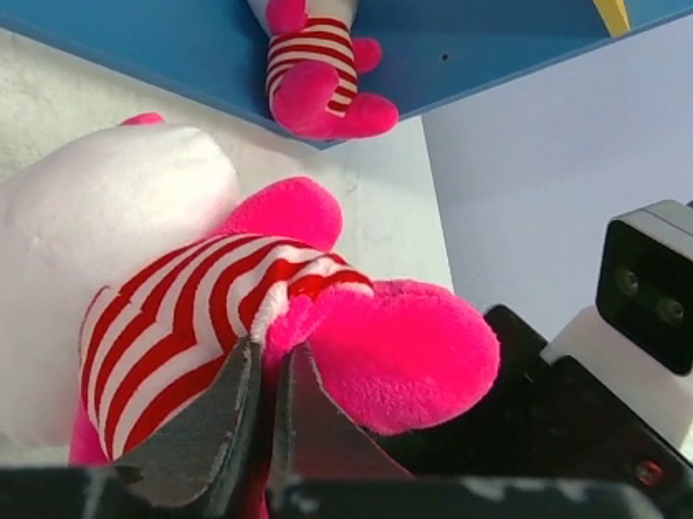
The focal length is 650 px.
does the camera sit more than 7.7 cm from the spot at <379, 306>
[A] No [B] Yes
[B]
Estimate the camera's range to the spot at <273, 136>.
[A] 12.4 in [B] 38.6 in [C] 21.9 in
[C]
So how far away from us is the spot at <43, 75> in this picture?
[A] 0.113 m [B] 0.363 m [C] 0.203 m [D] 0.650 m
[B]
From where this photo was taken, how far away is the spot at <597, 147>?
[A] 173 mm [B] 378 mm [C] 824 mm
[C]
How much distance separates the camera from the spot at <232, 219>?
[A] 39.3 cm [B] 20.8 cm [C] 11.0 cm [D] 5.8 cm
[B]
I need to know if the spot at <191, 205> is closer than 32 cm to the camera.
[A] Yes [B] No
[A]
